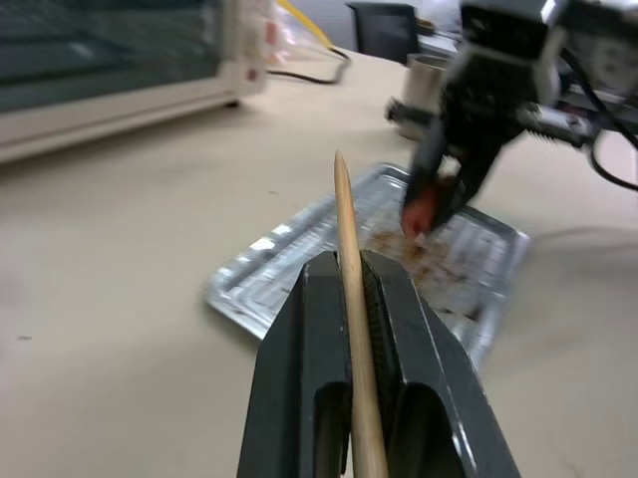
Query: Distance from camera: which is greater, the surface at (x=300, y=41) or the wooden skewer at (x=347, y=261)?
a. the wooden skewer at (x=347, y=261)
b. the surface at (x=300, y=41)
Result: b. the surface at (x=300, y=41)
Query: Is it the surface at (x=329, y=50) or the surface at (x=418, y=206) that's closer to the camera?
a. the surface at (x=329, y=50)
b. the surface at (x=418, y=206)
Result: b. the surface at (x=418, y=206)
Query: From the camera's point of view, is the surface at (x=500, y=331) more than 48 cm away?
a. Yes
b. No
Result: b. No
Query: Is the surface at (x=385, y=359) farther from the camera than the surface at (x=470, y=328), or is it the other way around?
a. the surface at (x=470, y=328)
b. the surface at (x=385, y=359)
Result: a. the surface at (x=470, y=328)
